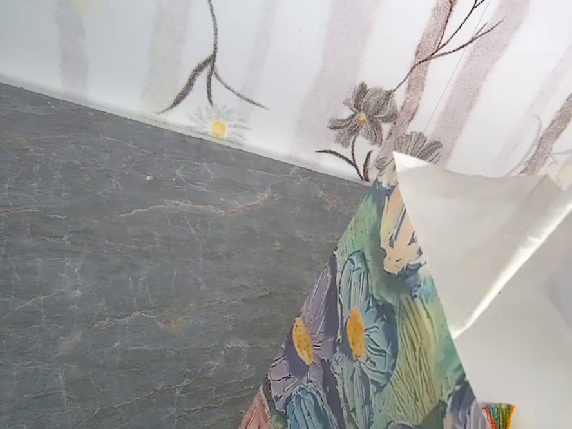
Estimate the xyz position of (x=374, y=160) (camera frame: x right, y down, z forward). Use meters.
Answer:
(0.144, -0.076, 0.671)

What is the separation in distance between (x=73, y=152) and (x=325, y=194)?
0.948 ft

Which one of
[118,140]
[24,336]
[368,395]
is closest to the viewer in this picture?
[368,395]

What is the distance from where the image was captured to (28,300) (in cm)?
39.1

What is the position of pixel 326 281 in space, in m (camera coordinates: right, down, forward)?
(0.022, 0.032, 0.215)

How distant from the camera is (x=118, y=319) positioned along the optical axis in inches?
15.57

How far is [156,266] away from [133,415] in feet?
0.459

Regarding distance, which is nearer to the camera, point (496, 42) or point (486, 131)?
point (496, 42)

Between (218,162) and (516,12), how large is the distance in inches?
16.65

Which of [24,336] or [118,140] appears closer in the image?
[24,336]

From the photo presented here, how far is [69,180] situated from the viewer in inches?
19.46

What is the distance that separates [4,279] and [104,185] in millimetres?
136

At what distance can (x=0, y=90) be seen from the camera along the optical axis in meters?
0.561

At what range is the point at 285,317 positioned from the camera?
43.9cm

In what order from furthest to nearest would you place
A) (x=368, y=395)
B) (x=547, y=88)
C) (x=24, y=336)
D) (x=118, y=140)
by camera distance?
(x=547, y=88) > (x=118, y=140) > (x=24, y=336) > (x=368, y=395)

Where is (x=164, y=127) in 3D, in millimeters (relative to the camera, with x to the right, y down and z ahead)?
(-150, -102, 628)

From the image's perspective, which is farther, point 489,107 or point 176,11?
point 489,107

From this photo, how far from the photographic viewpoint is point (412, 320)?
0.487 ft

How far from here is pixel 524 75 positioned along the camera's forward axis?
0.589 metres

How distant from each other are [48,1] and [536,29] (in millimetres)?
582

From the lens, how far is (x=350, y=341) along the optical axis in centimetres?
18.7

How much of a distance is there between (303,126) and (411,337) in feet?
1.698

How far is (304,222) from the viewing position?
546 mm
